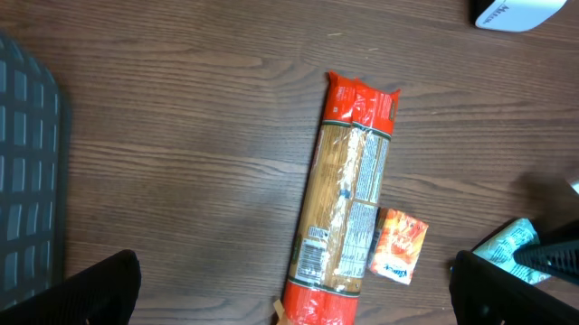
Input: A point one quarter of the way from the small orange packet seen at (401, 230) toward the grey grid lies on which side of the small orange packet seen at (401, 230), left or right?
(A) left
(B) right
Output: A
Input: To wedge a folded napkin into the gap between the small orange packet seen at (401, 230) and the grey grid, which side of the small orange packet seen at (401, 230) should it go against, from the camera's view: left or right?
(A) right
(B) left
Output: B
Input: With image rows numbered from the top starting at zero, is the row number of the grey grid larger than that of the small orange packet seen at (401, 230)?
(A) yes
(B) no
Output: B
